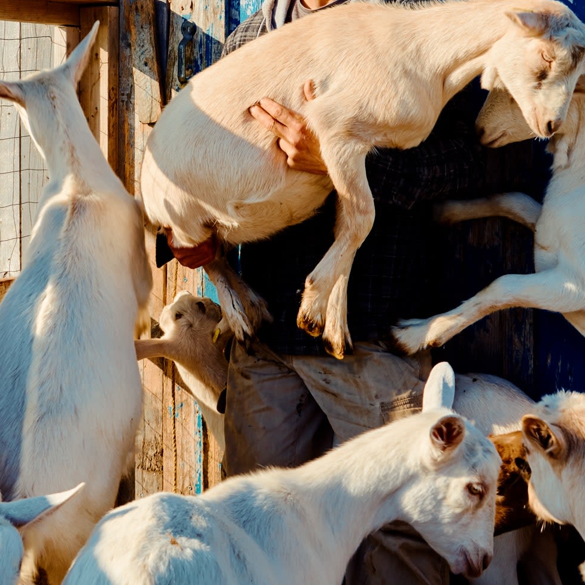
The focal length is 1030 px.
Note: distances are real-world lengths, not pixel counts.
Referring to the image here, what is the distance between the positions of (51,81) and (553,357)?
7.38 ft

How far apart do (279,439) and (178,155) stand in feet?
3.71

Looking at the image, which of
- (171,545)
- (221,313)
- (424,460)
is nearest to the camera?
(171,545)

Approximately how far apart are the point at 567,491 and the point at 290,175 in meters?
1.36

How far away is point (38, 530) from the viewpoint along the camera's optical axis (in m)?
3.22

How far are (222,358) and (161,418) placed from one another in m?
0.63

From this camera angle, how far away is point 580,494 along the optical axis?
302cm

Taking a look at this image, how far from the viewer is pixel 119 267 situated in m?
3.89

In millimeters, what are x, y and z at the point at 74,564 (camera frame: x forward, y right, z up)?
(2576, -549, -685)

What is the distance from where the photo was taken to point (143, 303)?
13.9ft

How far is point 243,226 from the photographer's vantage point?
12.2 feet

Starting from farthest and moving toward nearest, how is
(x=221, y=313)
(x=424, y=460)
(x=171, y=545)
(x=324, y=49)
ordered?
(x=221, y=313), (x=324, y=49), (x=424, y=460), (x=171, y=545)

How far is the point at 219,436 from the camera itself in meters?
4.58

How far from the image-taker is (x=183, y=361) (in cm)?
442

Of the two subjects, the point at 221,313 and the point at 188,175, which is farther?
the point at 221,313

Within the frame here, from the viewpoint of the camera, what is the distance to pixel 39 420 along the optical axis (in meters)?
3.37

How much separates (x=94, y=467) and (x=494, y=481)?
1328 millimetres

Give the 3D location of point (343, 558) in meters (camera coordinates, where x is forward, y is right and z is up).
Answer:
(2.99, 0.15, -0.77)

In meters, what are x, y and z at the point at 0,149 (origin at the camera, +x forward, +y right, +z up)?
(5.52, -1.59, 0.78)

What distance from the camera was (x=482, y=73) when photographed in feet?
11.4

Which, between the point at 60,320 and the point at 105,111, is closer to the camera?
the point at 60,320

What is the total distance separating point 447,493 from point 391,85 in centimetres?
134

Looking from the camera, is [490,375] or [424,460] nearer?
[424,460]
